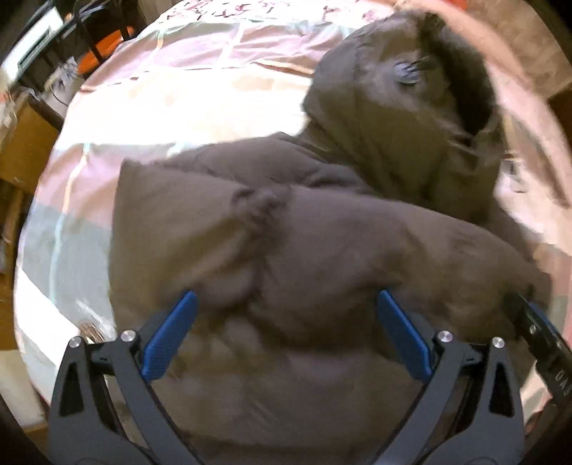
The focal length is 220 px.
Prompt: Distance between the pink patchwork bed @ x=161, y=89 and the surface at x=109, y=313 please
a) 51.6 inches b) 13.7 inches c) 7.0 inches d) 26.6 inches
Response: b

Prompt: how far away is the surface at x=126, y=118 from the surface at x=235, y=103
a) 12.9 inches b) 21.6 inches c) 7.7 inches d) 4.6 inches
Response: c

Prompt: camera to the surface at x=235, y=103 distance pls
a) 10.0 inches b) 5.5 inches c) 3.0 inches d) 1.7 inches
Response: a

Prompt: Out of the surface at x=418, y=326 and the pink patchwork bed @ x=161, y=89, which is closer in?
a) the pink patchwork bed @ x=161, y=89 b) the surface at x=418, y=326
Response: b

Prompt: Can you see whether the surface at x=109, y=313 or the surface at x=141, y=77 is farther from the camera?
a) the surface at x=141, y=77 b) the surface at x=109, y=313
Response: a

Prompt: I want to know how far the surface at x=200, y=89 is from the camera.
a) 38.5 inches b) 20.0 inches c) 10.4 inches d) 74.0 inches
Response: c

